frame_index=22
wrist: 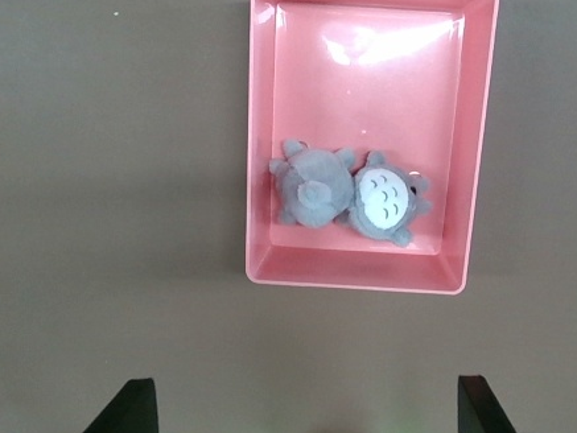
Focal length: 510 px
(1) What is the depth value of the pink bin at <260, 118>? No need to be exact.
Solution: 0.56 m
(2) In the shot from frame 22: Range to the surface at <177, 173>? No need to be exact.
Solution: 0.65 m
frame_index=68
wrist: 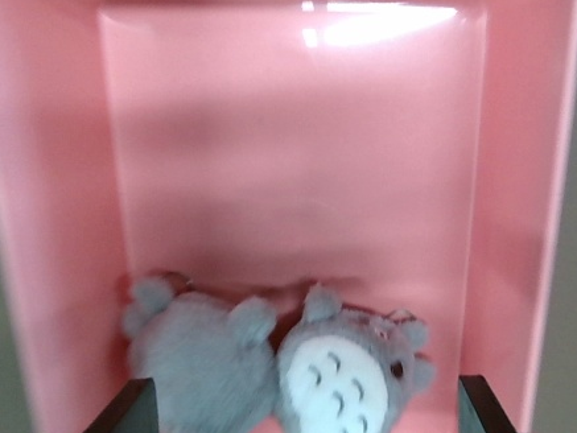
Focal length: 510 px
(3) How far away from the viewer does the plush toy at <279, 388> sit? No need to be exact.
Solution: 0.30 m
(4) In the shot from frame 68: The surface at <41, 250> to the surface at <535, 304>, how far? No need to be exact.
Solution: 0.23 m
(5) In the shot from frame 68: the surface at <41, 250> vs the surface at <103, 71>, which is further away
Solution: the surface at <103, 71>
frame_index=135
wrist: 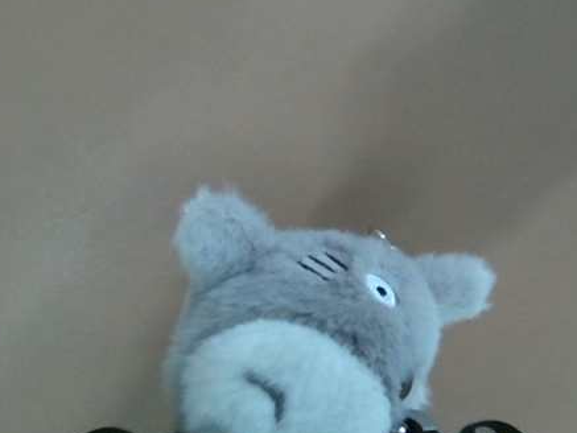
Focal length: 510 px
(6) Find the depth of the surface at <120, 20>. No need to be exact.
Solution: 0.22 m
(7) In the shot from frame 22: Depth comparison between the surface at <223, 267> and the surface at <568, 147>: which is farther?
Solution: the surface at <223, 267>
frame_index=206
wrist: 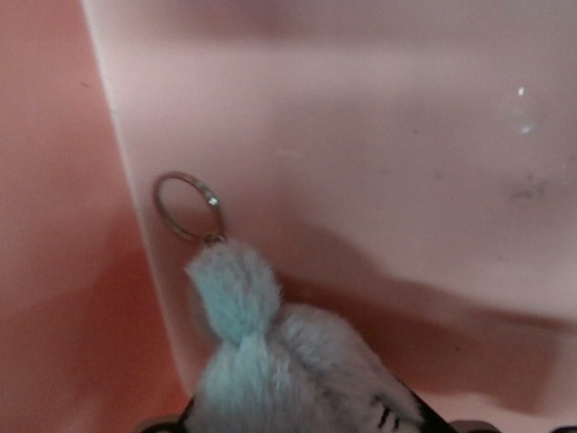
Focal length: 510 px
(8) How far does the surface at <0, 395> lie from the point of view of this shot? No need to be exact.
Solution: 0.14 m
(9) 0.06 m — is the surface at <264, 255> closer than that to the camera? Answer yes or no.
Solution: no
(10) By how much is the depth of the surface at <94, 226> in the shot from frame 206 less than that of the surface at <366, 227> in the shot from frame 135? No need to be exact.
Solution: 0.08 m
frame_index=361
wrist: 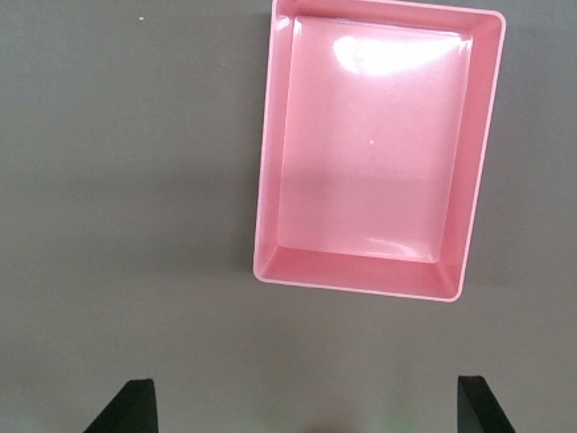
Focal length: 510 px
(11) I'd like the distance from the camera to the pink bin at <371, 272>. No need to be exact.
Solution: 0.63 m
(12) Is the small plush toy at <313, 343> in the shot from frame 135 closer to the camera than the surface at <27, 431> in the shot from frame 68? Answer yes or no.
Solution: yes
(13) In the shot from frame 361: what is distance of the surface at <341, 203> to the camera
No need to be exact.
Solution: 0.66 m
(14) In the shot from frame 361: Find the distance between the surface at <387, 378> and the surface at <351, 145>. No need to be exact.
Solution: 0.33 m
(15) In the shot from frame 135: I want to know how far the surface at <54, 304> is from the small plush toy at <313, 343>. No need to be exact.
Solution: 0.20 m
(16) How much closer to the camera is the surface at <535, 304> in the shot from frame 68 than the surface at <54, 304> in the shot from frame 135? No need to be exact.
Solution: 0.04 m
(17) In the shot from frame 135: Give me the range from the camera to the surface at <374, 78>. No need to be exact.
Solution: 0.22 m
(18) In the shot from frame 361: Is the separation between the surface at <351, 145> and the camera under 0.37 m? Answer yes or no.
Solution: no
